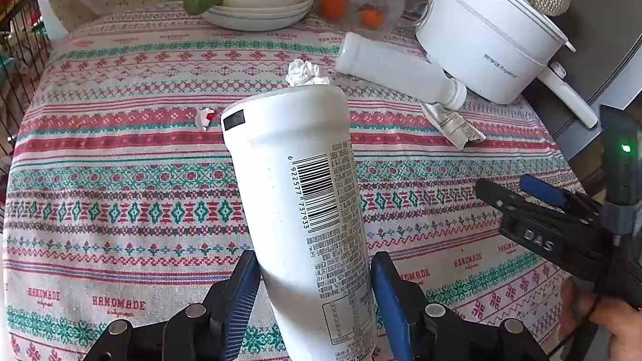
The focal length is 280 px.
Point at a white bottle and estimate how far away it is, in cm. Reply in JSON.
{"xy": [301, 226], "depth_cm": 8.7}
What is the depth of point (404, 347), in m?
0.060
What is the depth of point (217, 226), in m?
0.188
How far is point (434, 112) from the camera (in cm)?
29.3
